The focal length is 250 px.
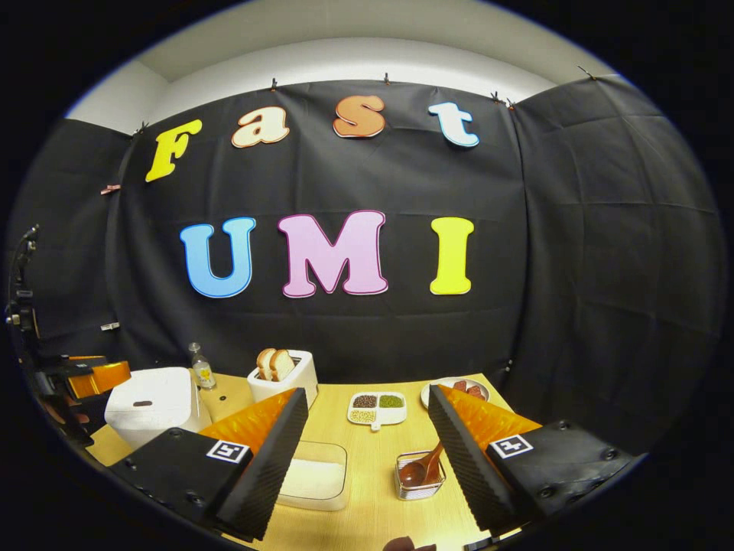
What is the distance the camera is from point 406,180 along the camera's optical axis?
807 mm

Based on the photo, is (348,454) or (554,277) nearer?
(348,454)

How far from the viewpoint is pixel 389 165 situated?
79.9 centimetres

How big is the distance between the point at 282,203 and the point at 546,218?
101.4 cm

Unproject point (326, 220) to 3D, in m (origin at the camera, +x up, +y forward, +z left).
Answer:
(0.215, 0.810, 0.139)

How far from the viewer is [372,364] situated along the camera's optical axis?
0.871m

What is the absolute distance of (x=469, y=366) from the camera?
89.5 centimetres

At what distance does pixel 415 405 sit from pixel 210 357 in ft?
2.650

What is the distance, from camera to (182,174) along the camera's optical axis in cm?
68.4

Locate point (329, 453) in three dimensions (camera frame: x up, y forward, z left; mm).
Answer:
(-461, 416, 86)

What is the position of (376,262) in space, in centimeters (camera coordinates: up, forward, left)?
(5.2, 83.4, -3.3)

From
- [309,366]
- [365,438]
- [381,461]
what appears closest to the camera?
[381,461]

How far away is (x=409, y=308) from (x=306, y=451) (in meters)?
0.619

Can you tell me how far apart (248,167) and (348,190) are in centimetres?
40.5

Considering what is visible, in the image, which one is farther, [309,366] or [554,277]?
[554,277]

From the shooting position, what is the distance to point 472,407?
98 mm

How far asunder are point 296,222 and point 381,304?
440 mm

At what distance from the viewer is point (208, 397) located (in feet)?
1.963

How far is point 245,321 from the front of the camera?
0.825 meters

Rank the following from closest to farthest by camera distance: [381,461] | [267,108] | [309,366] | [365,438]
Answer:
[381,461], [365,438], [309,366], [267,108]

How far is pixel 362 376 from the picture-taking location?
2.870 feet

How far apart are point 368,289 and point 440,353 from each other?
405 mm
